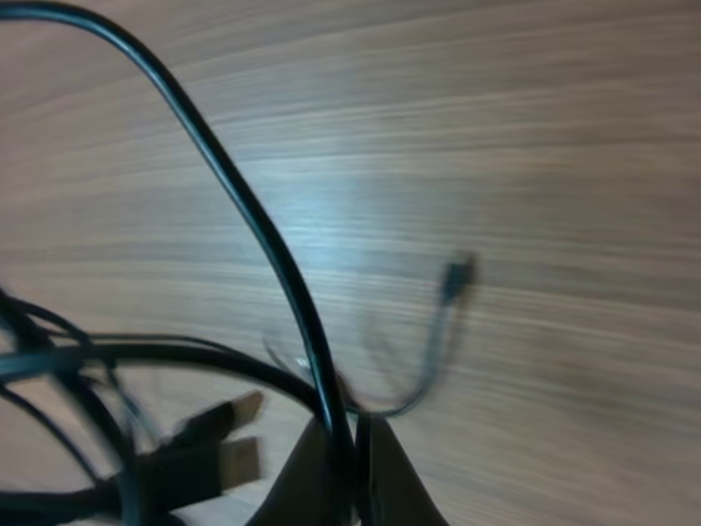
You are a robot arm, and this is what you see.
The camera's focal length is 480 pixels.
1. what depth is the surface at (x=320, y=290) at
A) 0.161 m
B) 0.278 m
B
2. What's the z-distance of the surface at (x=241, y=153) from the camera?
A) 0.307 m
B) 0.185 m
A
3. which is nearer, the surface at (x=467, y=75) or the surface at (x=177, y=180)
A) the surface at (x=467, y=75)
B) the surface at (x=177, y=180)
A
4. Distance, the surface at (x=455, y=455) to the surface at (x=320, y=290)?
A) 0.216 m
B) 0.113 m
B
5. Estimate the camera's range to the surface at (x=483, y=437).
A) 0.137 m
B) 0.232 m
B
